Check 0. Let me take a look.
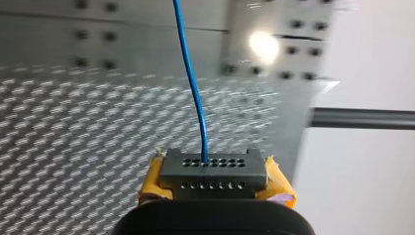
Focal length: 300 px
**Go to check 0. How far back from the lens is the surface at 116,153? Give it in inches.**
About 14.7 inches

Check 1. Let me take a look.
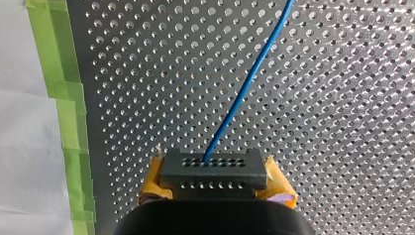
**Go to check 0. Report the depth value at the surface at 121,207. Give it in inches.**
About 15.6 inches

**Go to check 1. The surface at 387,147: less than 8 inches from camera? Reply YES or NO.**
NO

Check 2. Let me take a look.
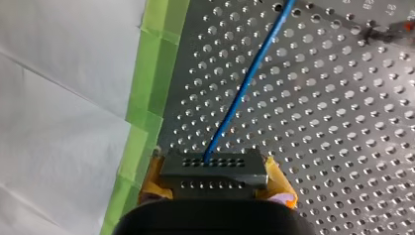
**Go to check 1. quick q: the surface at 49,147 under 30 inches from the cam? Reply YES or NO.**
YES

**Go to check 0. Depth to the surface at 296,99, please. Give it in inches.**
About 15.1 inches

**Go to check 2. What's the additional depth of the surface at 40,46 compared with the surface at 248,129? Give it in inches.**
About 2.7 inches

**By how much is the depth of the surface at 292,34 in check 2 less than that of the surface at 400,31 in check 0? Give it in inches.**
3.6 inches

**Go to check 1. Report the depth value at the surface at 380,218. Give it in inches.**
About 19.5 inches

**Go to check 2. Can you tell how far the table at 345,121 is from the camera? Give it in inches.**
About 12.4 inches

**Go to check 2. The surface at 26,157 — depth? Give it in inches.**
About 19.4 inches

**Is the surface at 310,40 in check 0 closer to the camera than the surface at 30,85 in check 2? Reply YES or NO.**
YES

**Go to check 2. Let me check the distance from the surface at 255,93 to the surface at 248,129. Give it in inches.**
About 1.7 inches

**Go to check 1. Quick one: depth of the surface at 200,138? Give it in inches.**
About 17.3 inches

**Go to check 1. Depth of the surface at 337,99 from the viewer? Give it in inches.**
About 15.9 inches

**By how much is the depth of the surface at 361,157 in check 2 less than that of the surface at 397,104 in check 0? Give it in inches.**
4.9 inches

